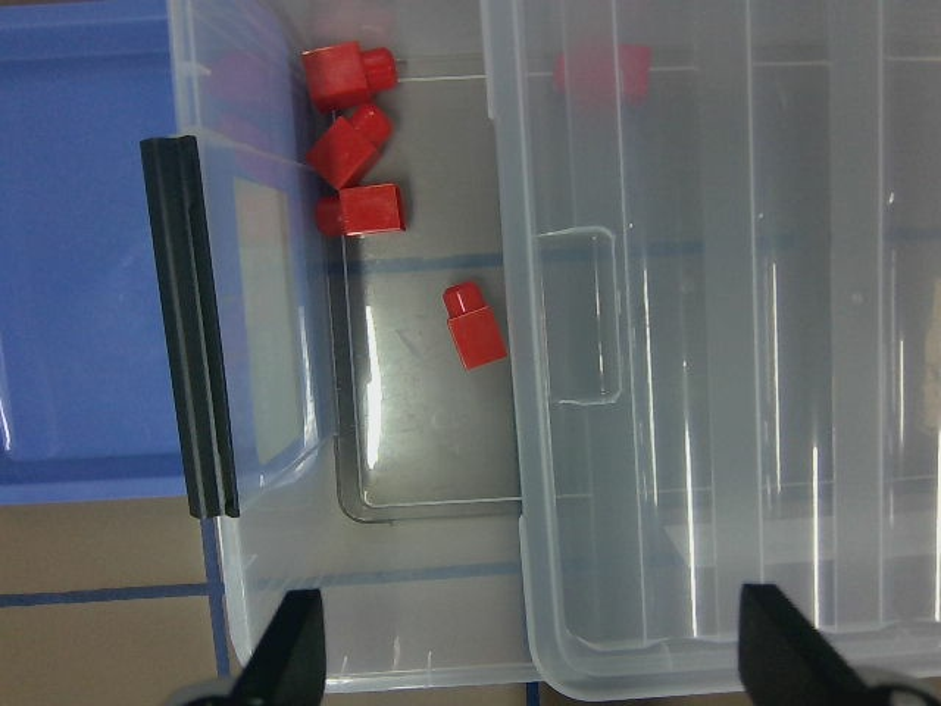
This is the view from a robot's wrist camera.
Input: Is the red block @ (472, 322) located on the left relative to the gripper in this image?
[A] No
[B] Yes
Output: [B] Yes
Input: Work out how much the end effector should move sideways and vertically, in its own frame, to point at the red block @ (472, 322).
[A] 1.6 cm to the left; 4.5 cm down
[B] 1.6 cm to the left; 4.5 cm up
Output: [B] 1.6 cm to the left; 4.5 cm up
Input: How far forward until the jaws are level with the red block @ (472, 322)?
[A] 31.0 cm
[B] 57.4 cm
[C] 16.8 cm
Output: [A] 31.0 cm
